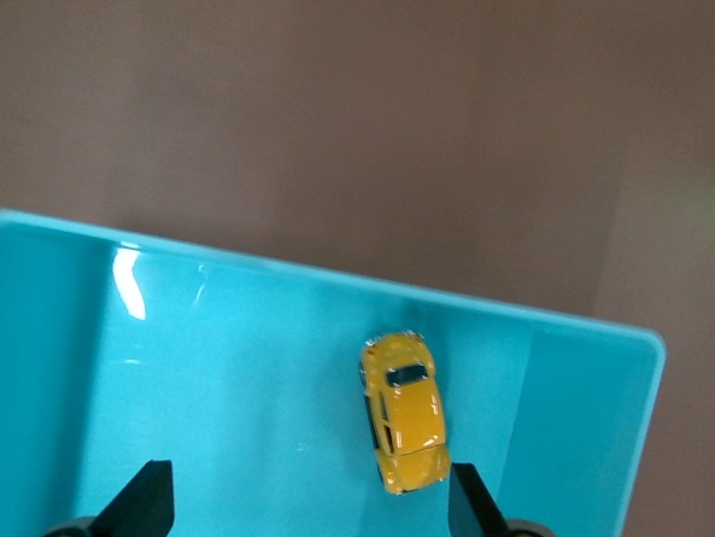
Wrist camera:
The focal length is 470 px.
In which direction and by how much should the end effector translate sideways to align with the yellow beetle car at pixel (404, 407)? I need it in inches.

Right by 1.8 inches

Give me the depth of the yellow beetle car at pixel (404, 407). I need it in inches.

10.4 inches

